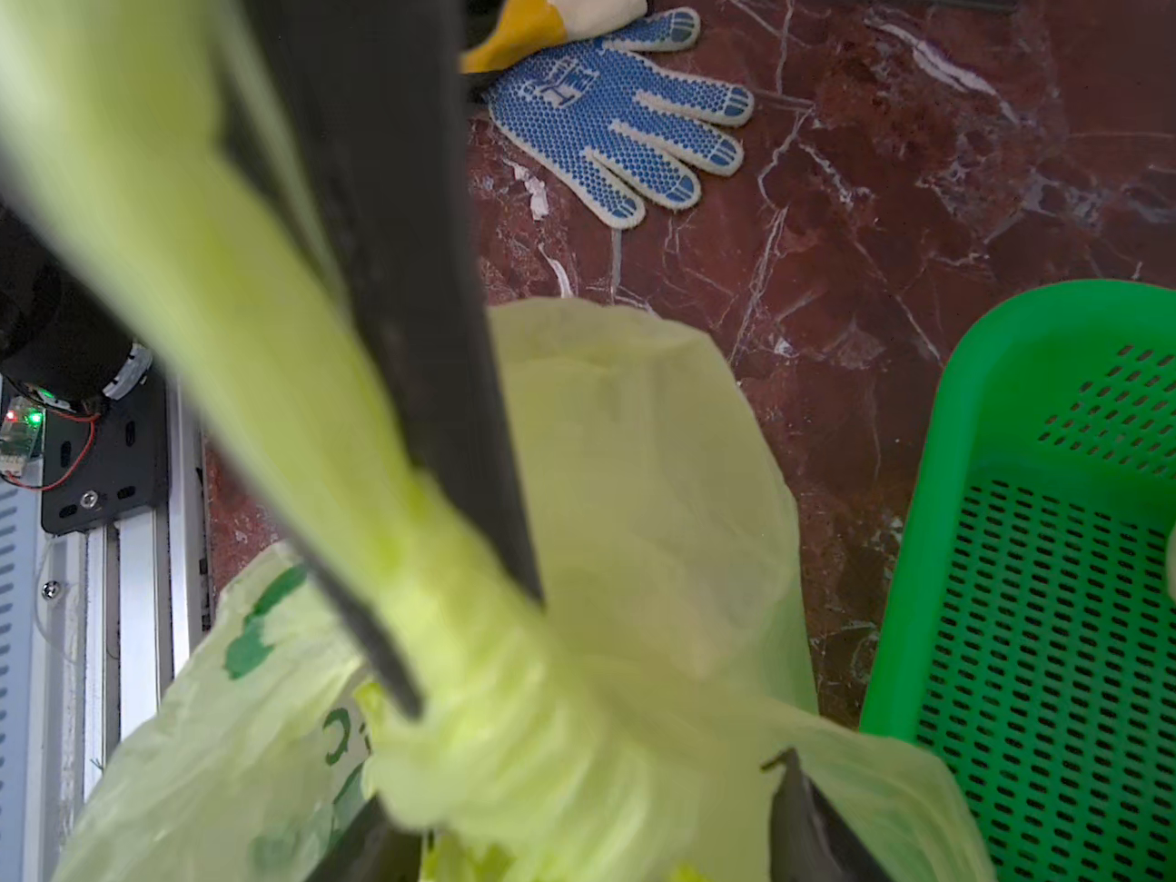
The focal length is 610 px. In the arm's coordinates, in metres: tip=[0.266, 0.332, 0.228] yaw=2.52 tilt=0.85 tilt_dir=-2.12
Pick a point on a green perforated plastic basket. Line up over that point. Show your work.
Green perforated plastic basket: pixel (1130, 740)
Going straight down, the gripper lands at: (632, 737)
Offset right in the image: about 0.223 m
Offset up in the image: about 0.001 m
Image right, in the arm's axes = (cos(yaw), sin(yaw)) = (cos(2.52), sin(2.52)) = (-0.813, 0.582)
Image up, in the arm's axes = (-sin(yaw), cos(yaw)) = (-0.582, -0.813)
Move = offset right * image right + offset up * image up = 0.223 * (-0.813, 0.582) + 0.001 * (-0.582, -0.813) = (-0.182, 0.129) m
New position = tip + move = (0.266, 0.332) + (-0.182, 0.129) = (0.084, 0.461) m
Length of the move = sqrt((-0.182)^2 + 0.129^2) = 0.223 m
Lined up already (within 0.02 m)? 0.223 >= 0.02, so no
